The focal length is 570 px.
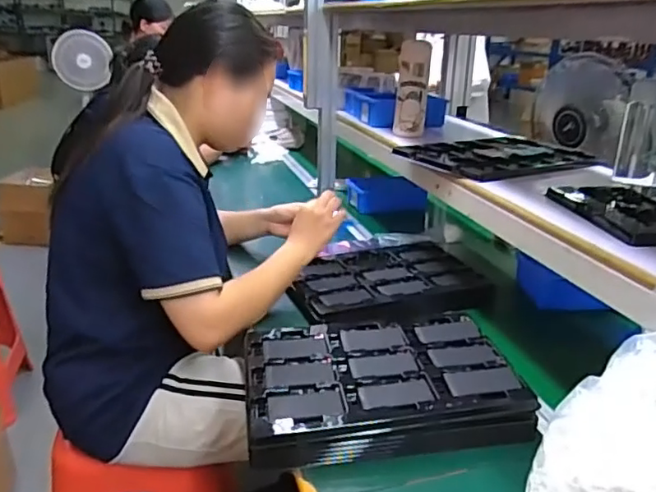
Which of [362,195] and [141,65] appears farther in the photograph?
[362,195]

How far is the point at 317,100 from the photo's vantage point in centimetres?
144.5

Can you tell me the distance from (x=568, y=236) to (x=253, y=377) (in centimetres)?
41.6

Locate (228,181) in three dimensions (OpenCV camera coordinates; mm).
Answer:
(-346, -222, 2002)

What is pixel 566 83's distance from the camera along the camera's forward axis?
1708 millimetres

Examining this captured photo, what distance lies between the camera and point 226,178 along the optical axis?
6.574ft

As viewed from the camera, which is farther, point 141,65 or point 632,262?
point 141,65

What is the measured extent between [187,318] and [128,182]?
0.216 metres

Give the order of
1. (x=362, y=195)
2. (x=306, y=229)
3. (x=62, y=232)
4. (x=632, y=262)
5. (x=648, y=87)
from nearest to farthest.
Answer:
(x=632, y=262), (x=648, y=87), (x=62, y=232), (x=306, y=229), (x=362, y=195)

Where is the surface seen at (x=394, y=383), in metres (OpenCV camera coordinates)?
(0.082, 0.167, 0.696)

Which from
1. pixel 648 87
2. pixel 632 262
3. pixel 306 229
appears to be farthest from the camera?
pixel 306 229

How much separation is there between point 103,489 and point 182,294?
0.433 m

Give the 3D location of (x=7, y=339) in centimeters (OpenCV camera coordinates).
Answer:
(-100.2, 29.4, 180.9)

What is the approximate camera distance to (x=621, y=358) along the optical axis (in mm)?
541

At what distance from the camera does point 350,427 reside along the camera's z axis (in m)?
0.638

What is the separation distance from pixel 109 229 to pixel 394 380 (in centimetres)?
45.8

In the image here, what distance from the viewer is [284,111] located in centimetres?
225.6

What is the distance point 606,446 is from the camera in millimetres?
479

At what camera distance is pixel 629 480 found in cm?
45.7

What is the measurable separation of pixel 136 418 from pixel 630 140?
867mm

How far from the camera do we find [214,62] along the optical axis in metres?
0.945

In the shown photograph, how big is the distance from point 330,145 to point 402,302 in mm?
653

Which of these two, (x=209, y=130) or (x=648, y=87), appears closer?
(x=648, y=87)
